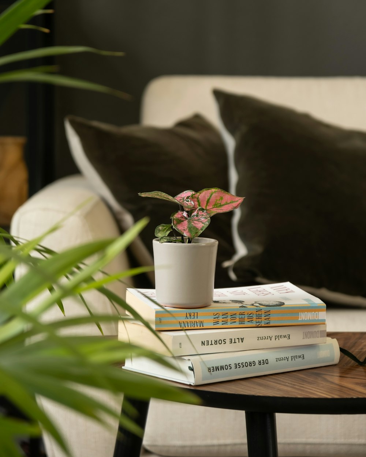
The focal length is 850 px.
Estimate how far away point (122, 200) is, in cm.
156.6
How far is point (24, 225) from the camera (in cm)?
140.1
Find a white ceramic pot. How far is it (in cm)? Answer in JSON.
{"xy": [185, 272], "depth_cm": 99.4}
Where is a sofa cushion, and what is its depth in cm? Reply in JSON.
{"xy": [153, 172], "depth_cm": 159.9}
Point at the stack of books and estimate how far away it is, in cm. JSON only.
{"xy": [232, 333], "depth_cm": 98.6}
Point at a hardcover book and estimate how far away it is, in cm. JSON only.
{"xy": [237, 363], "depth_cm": 96.9}
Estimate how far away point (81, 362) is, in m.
0.606
